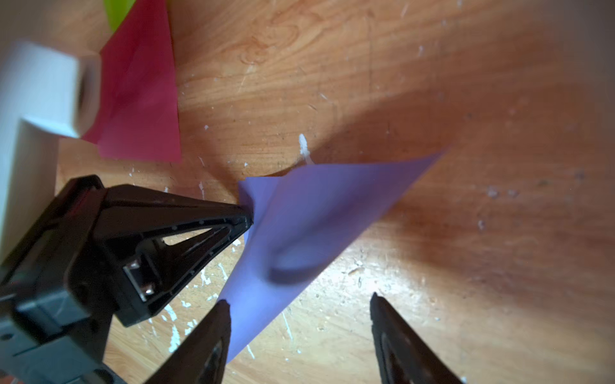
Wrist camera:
| lateral and vertical end effector move to the paper at (135, 130) | 0.170 metres left, 0.040 metres up |
| fingertip plane to the paper at (135, 130) | 0.155 metres |
